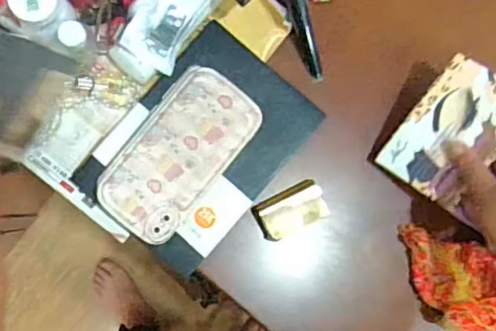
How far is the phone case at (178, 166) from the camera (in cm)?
50.0
